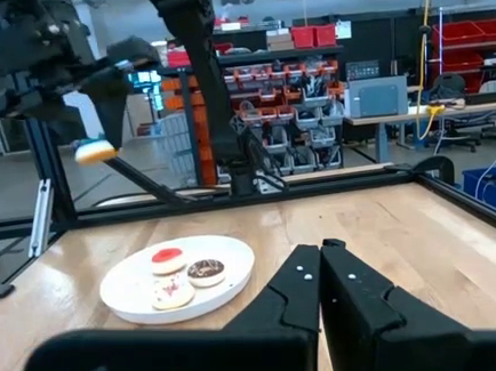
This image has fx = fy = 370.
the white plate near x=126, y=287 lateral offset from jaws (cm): left by 21.0
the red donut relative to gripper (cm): left by 16.8; down by 20.9; forward by 34.9
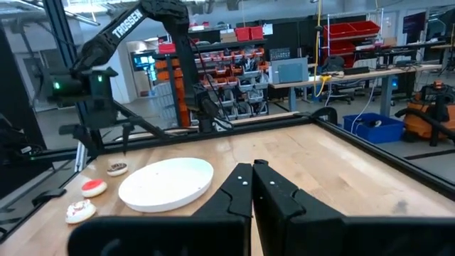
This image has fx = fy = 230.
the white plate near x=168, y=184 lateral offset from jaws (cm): left by 13.9
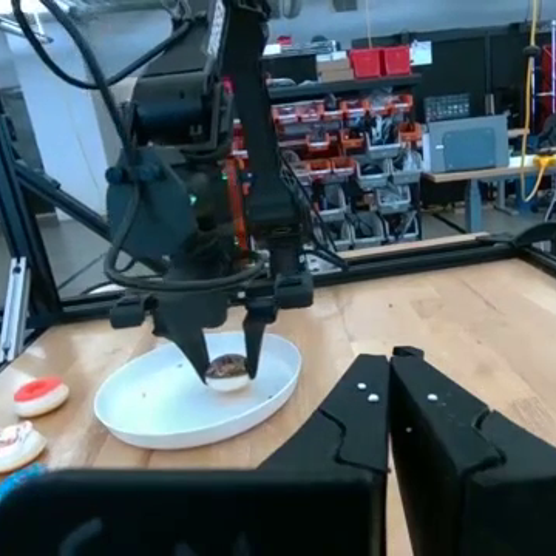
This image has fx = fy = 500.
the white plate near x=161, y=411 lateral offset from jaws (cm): left by 17.3
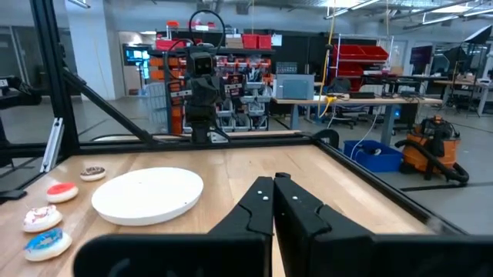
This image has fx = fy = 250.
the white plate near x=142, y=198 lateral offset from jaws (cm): left by 20.6
